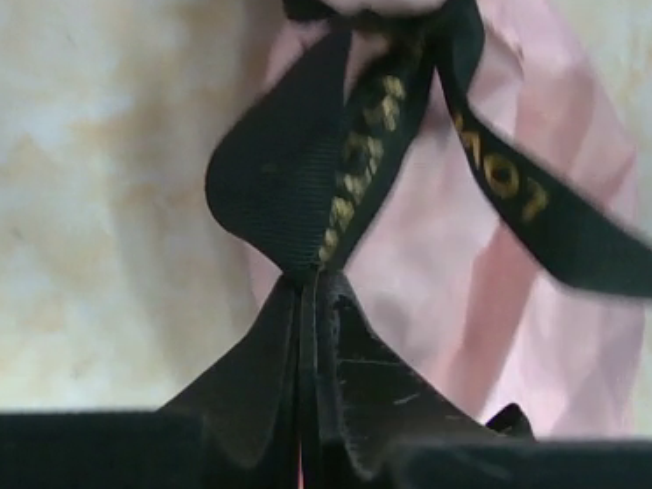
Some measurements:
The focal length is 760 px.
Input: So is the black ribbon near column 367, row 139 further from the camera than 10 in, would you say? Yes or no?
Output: No
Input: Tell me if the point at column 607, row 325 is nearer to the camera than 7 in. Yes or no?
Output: No
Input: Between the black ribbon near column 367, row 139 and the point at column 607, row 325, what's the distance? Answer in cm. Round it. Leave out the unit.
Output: 13
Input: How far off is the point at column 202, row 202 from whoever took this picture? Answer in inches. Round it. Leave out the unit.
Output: 10
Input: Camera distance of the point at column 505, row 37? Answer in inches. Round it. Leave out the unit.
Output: 8
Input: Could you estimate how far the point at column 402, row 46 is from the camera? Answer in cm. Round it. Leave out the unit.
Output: 19
